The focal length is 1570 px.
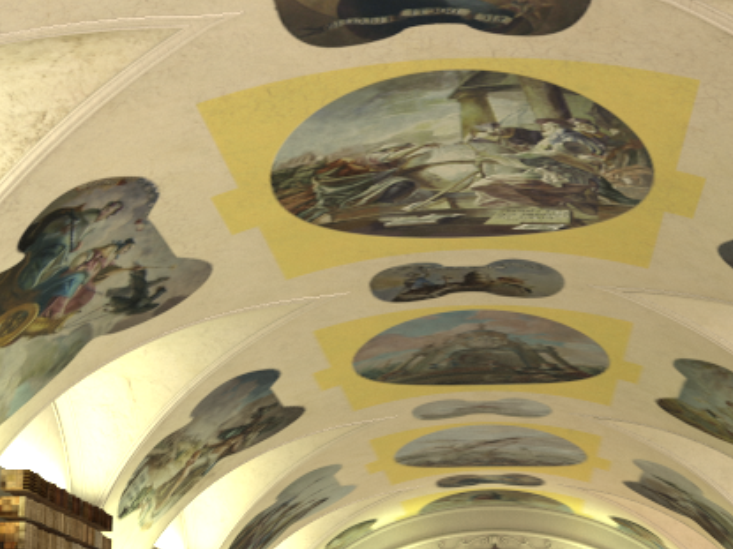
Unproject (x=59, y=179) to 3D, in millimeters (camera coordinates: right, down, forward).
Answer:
(-2709, -836, 13837)

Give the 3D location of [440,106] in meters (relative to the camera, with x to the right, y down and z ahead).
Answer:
(0.67, -1.51, 14.50)

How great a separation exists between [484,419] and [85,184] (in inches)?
601

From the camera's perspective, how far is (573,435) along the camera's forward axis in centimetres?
2885

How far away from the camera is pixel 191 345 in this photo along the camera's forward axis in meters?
20.4

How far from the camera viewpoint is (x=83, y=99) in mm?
12898

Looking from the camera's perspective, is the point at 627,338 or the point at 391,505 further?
the point at 391,505

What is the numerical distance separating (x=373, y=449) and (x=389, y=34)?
1735 centimetres

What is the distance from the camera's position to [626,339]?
21568mm

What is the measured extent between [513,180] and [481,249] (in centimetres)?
238

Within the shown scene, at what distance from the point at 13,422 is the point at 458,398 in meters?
10.8

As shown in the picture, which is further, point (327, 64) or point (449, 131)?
point (449, 131)

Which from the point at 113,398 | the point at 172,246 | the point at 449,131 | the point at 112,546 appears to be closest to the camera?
the point at 449,131

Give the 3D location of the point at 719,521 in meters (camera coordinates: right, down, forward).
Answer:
(6.75, 4.73, 29.96)

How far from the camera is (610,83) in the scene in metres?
13.7

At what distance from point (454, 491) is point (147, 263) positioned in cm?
2086

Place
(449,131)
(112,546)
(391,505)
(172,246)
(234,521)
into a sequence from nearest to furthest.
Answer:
(449,131) < (172,246) < (112,546) < (234,521) < (391,505)

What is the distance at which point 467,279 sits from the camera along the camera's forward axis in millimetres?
19804

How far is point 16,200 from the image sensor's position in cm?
1373

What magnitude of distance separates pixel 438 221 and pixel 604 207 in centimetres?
192

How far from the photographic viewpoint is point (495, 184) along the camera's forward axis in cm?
1645

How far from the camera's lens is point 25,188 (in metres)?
13.6
